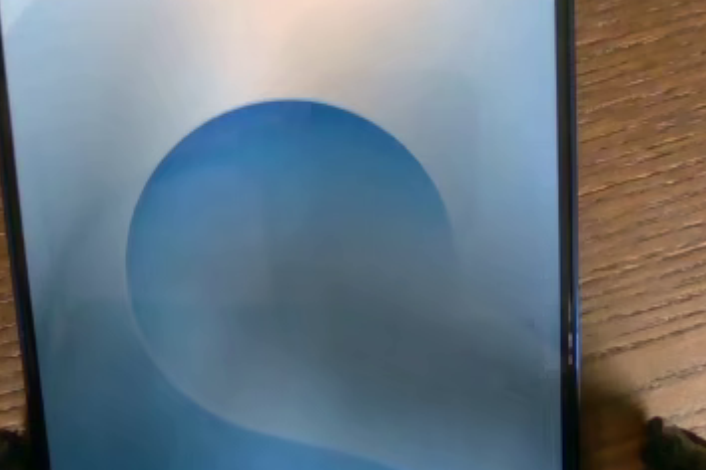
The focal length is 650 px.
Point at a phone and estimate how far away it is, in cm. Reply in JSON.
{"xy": [284, 48], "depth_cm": 8.0}
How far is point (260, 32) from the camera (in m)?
0.08
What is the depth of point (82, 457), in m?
0.09
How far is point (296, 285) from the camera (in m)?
0.08
